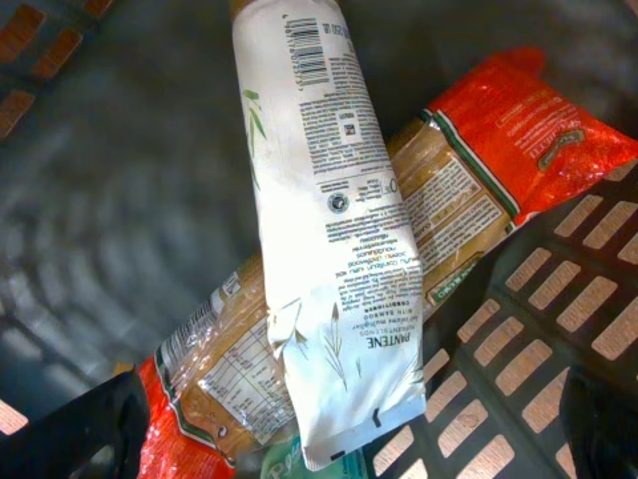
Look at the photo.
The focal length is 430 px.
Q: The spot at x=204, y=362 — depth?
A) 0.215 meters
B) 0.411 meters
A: A)
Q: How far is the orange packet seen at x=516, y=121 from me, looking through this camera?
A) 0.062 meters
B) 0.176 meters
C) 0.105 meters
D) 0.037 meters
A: B)
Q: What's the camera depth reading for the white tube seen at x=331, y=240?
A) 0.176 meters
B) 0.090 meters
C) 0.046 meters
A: A)
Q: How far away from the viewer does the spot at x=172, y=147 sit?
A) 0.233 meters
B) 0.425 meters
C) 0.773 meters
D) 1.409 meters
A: A)
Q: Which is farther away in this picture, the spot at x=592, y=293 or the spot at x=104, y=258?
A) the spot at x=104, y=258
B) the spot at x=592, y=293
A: A)
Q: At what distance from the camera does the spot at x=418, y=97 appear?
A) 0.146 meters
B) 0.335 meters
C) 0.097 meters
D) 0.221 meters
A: D)
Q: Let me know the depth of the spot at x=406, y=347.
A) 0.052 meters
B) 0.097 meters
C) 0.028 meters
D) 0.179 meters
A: D)
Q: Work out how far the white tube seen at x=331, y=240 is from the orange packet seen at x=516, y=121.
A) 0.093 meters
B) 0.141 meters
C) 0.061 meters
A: A)
